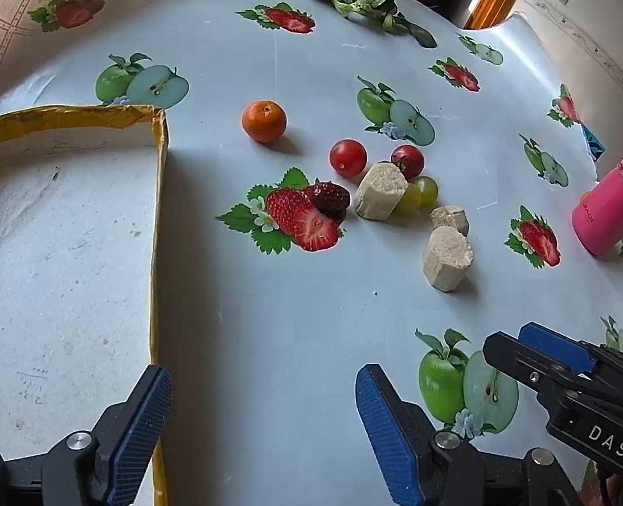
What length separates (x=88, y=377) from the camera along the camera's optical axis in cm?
15.5

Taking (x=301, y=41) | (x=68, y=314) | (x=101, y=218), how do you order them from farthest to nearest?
(x=301, y=41)
(x=101, y=218)
(x=68, y=314)

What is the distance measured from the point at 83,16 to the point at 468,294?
489mm

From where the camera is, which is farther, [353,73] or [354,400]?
[353,73]

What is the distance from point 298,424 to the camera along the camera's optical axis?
17.8 cm

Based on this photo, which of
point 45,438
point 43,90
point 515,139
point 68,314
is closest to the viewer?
point 45,438

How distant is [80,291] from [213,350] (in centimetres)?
9.1

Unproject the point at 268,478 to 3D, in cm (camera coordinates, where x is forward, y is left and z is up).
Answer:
(15.8, 1.9, -12.0)

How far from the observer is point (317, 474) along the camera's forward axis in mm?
165

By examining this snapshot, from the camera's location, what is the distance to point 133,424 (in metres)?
0.07

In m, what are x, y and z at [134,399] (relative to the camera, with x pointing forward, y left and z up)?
(0.084, 0.050, -0.042)

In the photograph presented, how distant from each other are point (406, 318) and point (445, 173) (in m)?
0.17

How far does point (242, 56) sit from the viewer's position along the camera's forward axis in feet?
1.01

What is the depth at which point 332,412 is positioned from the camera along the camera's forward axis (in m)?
0.19

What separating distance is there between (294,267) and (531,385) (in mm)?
160

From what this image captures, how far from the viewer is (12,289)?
0.16m

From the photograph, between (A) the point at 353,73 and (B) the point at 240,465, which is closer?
(B) the point at 240,465

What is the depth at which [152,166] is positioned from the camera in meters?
0.23

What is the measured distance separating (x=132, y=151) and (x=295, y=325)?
0.18 meters

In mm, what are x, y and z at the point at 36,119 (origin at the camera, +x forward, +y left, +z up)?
(191, 203, 109)

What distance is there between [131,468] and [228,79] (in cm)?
31.8

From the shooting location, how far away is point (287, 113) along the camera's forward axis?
30.0 centimetres

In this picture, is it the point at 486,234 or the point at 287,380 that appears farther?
the point at 486,234
